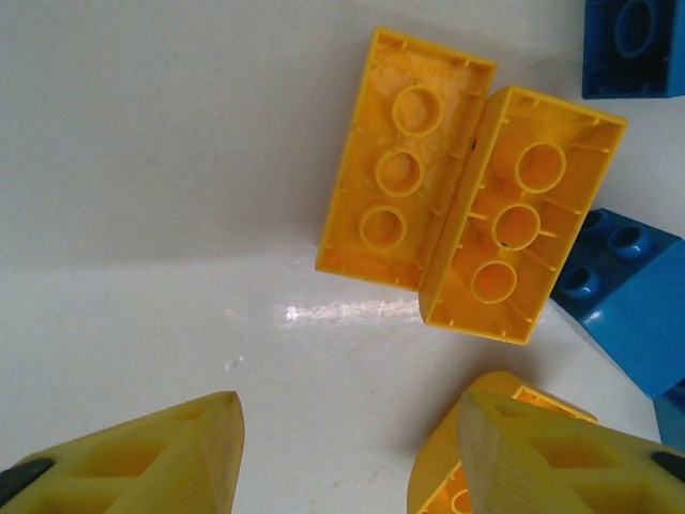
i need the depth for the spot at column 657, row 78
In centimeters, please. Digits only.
9.6

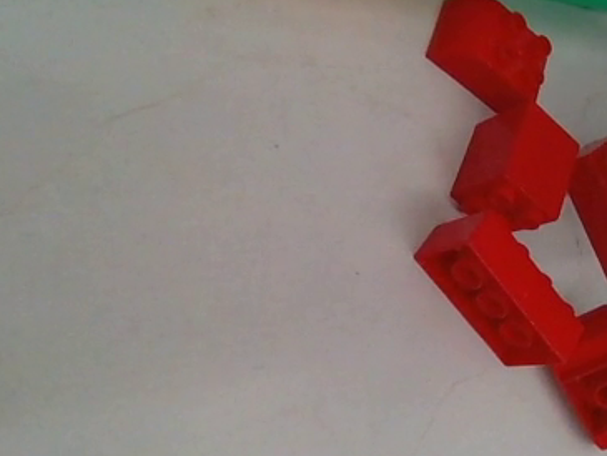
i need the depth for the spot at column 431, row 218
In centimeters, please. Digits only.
25.8

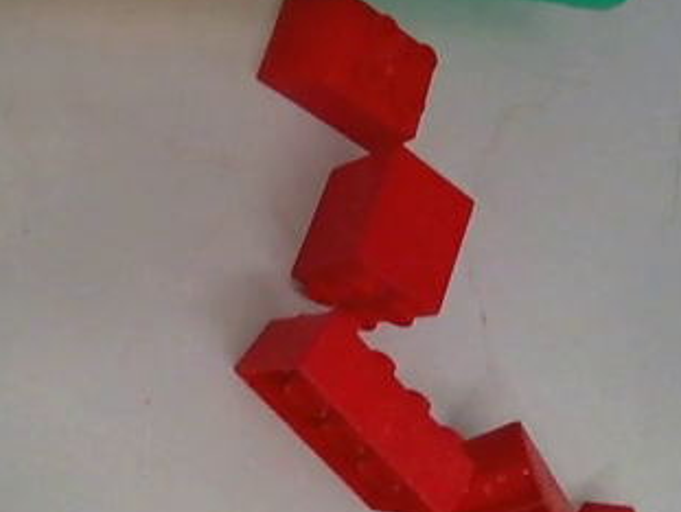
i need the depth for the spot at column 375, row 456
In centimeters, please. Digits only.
23.1

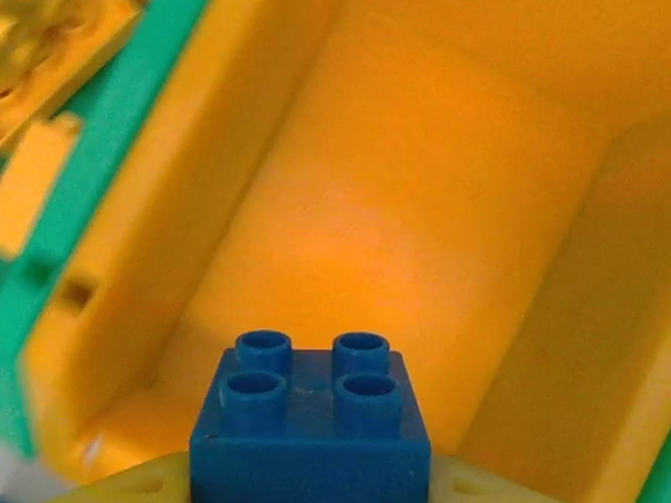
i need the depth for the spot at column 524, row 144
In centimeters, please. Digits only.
20.1

